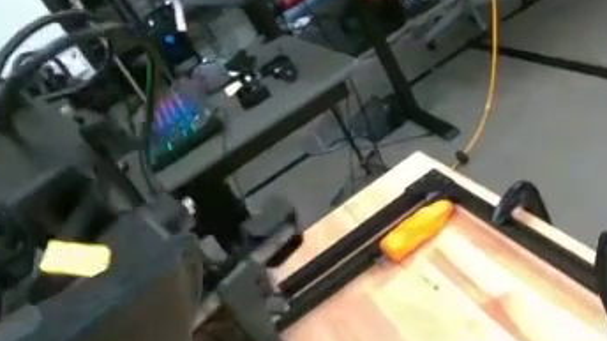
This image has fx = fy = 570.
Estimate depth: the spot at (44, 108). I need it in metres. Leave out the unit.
0.33

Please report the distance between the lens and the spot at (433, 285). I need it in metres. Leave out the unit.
0.72

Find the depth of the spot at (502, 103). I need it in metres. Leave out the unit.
2.73

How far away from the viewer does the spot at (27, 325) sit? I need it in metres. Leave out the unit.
0.07

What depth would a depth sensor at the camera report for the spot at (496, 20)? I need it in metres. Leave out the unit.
3.22

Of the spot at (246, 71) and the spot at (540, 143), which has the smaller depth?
spot at (246, 71)

